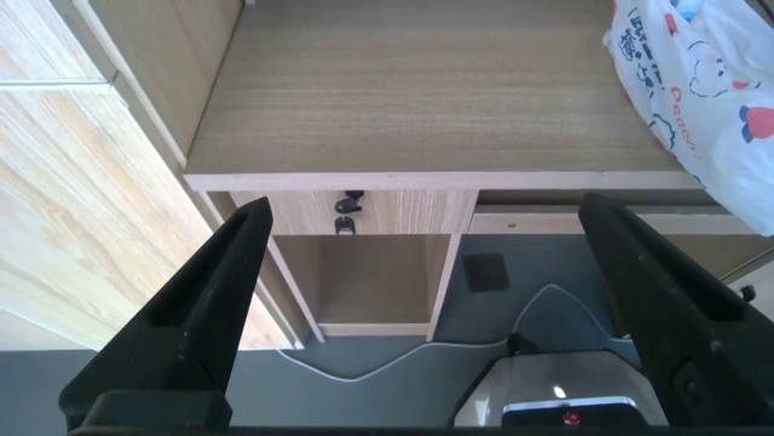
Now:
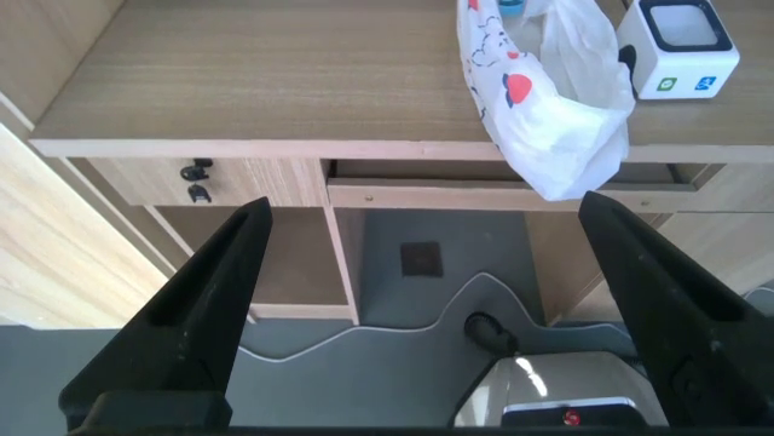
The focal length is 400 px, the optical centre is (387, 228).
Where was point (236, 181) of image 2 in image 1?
[380, 210]
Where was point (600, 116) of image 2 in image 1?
out of view
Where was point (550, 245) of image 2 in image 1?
hidden
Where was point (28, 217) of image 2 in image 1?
[144, 250]
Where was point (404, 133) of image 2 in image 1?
[584, 163]
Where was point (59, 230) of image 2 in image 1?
[171, 262]
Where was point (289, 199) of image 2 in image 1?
[427, 227]
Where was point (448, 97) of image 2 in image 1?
[615, 122]
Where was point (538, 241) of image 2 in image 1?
hidden
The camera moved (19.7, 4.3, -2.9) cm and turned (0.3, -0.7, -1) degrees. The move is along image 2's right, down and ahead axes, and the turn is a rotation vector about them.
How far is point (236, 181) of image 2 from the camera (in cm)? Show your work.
In image 1: (380, 210)
Lens distortion: small
Corrected for the turn = (380, 210) rotated by (-0.3, 0.7, 1) degrees = (385, 212)
Parallax in x = 385 - 236 = 149 px
Pixels from centre = 385 - 387 = -2 px
Depth = (focal length * move right - pixels from centre * move ahead) / parallax = (400 * 19.7 - (-2) * (-2.9)) / 149 = (7880 - 5.8) / 149 = 7874.2 / 149 = 52.8 cm
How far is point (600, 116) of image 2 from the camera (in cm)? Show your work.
In image 1: out of view, so can't triangulate
Estimated depth ≈ 34.2 cm
